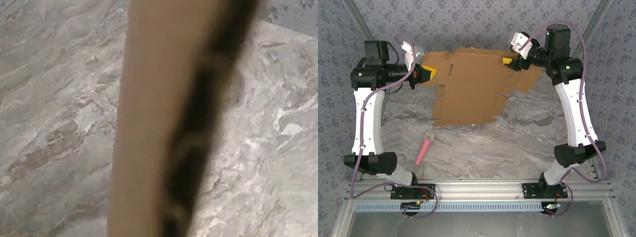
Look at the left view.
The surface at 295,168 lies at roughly 664 mm from the camera.
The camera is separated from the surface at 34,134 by 645 mm.
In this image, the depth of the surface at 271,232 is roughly 597 mm.
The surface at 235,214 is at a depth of 607 mm.
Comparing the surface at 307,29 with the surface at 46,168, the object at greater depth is the surface at 307,29.
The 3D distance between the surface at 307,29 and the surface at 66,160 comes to 549 mm.
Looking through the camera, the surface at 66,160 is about 625 mm away.
